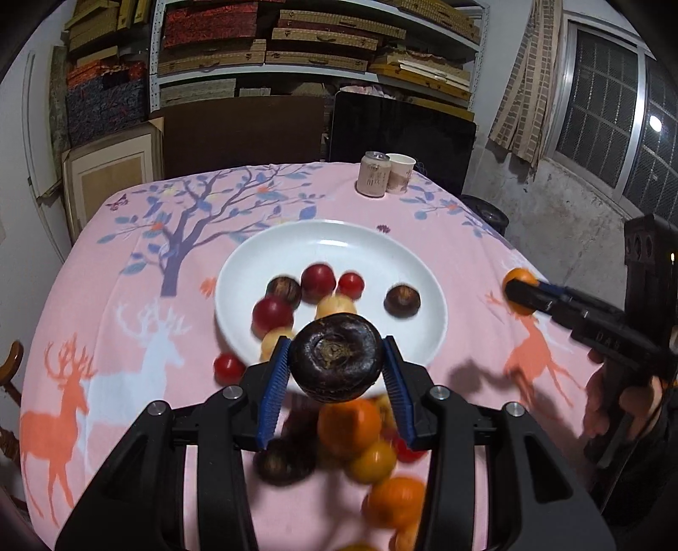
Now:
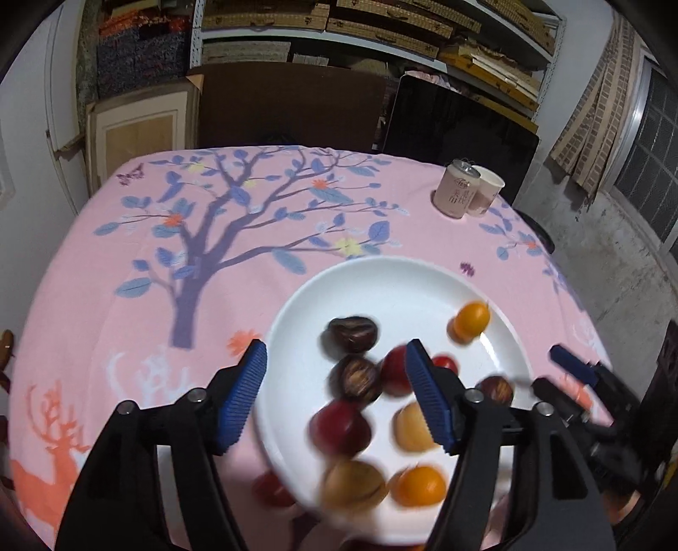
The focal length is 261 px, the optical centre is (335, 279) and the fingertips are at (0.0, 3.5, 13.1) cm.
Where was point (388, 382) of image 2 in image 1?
[307, 290]
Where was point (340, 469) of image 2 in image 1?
[270, 336]
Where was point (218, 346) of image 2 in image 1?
[193, 290]
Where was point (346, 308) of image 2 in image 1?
[278, 258]
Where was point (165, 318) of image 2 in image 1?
[157, 281]
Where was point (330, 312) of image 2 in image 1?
[267, 259]
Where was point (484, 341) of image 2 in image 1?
[392, 267]
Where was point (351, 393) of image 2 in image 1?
[279, 297]
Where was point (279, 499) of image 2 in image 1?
[232, 371]
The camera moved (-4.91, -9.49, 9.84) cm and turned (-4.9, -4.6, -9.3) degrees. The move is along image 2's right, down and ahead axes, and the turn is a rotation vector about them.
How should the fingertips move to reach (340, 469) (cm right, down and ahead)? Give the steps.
Same point in image 1: (270, 336)
Lens distortion: too large to triangulate
Depth ≈ 12.8 cm
Right of the camera ≈ 0.3 cm
Down from the camera ≈ 11.5 cm
Offset = (right, down, depth) − fingertips = (0.3, 11.5, 12.8) − (0.0, 3.5, 13.1) = (0.3, 8.0, -0.3) cm
Is that point where the fingertips would close? no
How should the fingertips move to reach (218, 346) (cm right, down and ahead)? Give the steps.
Same point in image 1: (193, 290)
Lens distortion: too large to triangulate
Depth ≈ 20.1 cm
Right of the camera ≈ -9.9 cm
Down from the camera ≈ 5.7 cm
Offset = (right, down, depth) − fingertips = (-9.9, 5.7, 20.1) − (0.0, 3.5, 13.1) = (-9.9, 2.2, 7.0) cm
Is that point where the fingertips would close? no
